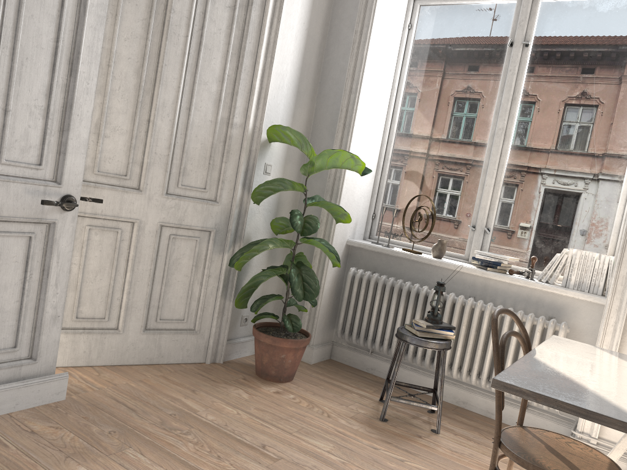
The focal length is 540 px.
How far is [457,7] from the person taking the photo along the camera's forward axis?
4.01 meters

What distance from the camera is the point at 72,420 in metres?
2.53

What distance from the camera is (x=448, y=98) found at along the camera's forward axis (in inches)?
159

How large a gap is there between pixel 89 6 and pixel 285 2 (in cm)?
144

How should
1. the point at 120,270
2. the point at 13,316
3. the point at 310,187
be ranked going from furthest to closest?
the point at 310,187
the point at 120,270
the point at 13,316

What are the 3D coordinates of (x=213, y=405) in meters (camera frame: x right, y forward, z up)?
(-0.55, 2.98, -0.91)

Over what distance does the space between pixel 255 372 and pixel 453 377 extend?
131cm

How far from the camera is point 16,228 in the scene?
2.42m

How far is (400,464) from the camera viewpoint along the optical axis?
2681 mm

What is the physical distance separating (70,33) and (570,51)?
303 cm

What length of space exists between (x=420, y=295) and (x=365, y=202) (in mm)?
936

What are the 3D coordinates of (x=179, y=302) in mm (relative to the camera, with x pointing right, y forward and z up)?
(-854, 3466, -398)

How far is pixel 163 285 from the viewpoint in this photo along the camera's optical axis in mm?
3380

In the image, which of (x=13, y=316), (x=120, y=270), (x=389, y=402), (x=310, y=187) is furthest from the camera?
(x=310, y=187)

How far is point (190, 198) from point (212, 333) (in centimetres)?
91

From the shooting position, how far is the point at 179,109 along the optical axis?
10.7ft

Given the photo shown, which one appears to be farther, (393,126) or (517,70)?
(393,126)

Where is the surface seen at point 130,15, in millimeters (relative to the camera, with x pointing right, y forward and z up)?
(-1020, 3019, 1247)

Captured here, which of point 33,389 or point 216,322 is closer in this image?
point 33,389

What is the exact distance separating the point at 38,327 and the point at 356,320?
6.91 ft

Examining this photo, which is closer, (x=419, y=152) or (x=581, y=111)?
(x=581, y=111)

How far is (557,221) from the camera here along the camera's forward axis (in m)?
3.60

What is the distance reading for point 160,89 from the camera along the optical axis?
10.4ft
